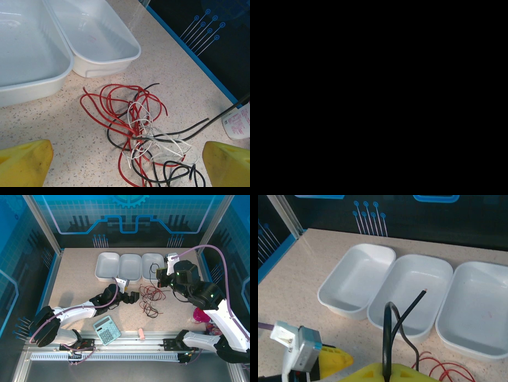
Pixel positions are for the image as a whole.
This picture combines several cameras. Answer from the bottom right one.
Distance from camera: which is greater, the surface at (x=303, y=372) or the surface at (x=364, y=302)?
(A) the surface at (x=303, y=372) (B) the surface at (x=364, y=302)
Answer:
(B) the surface at (x=364, y=302)
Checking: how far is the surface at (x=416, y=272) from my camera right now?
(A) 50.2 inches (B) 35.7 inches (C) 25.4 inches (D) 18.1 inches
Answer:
(C) 25.4 inches
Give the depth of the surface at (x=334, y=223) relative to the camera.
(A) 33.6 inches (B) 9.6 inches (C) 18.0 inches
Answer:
(A) 33.6 inches
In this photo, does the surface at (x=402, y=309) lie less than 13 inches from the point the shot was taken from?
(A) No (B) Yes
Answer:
(A) No
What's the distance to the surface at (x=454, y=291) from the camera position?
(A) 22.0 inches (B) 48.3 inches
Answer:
(A) 22.0 inches
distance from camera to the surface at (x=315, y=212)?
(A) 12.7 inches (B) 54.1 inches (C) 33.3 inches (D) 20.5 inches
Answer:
(C) 33.3 inches
